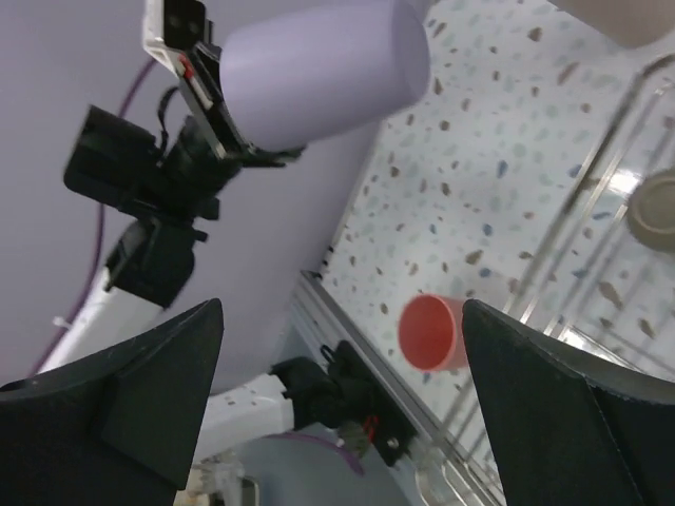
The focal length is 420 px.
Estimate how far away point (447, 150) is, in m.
0.562
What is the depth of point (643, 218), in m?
0.291
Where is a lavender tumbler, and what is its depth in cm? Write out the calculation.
Pixel: (312, 74)
Edges: (225, 101), (427, 39)
Apparent span = sqrt((427 - 225)^2 + (101 - 39)^2) = 211 px
Actual span ≈ 11.8 cm
Depth = focal length * actual span / apparent span = 420 * 11.8 / 211 = 23.5 cm
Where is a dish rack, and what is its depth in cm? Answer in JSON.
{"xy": [596, 290], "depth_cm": 38.6}
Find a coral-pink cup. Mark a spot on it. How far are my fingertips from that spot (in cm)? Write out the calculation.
Where the fingertips would meet: at (342, 309), depth ≈ 14.9 cm
Coral-pink cup: at (429, 326), depth ≈ 45.1 cm
Ahead = object depth - fingertip depth = 45.1 - 14.9 = 30.2 cm
Right of the fingertips ≈ 9.2 cm
Down from the fingertips ≈ 5.5 cm
Distance = sqrt(ahead^2 + right^2 + down^2) = sqrt(30.2^2 + 9.2^2 + 5.5^2) = 32.0 cm
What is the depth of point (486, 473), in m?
0.449
